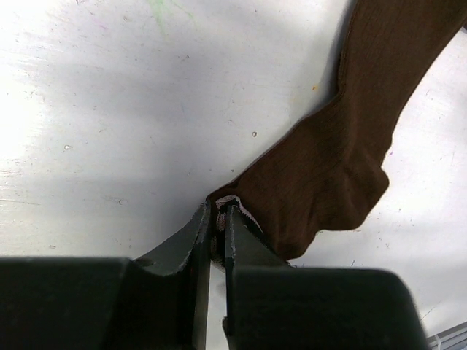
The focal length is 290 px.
measured fingertip distance to the brown sock at (322, 180): 7.1 centimeters
